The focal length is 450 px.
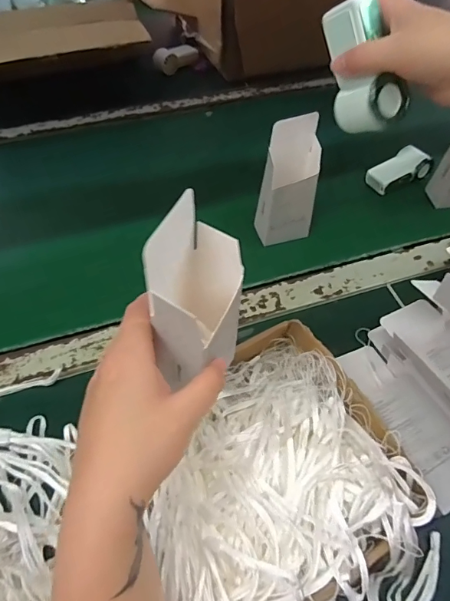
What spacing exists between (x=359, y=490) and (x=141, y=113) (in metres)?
0.658

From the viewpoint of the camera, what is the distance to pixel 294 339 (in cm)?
44.5

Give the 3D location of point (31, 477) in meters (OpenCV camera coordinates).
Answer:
(-0.164, 0.150, 0.392)

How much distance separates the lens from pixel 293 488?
1.125 ft

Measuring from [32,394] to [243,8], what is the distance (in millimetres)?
673

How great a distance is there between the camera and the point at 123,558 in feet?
0.764

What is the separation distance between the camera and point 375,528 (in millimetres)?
336

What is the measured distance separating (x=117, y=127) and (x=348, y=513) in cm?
65.3

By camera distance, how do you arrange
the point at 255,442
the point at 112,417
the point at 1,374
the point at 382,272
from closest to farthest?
1. the point at 112,417
2. the point at 255,442
3. the point at 1,374
4. the point at 382,272

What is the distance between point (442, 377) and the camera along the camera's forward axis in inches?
14.52

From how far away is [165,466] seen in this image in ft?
0.810

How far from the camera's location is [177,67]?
2.699 feet

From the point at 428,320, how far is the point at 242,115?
0.511m

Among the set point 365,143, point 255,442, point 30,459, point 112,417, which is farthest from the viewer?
point 365,143

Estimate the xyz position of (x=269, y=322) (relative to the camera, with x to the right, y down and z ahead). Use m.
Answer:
(0.049, 0.024, 0.495)

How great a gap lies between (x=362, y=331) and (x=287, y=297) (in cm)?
9.1

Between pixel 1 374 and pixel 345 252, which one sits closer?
pixel 1 374

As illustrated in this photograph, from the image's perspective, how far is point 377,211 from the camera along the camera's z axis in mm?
642

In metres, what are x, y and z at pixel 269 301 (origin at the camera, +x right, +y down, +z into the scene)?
(0.051, 0.000, 0.508)

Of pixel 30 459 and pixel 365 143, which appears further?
pixel 365 143

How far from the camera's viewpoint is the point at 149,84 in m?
0.906

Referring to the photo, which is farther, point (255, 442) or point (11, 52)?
point (11, 52)

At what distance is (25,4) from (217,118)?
0.395 meters
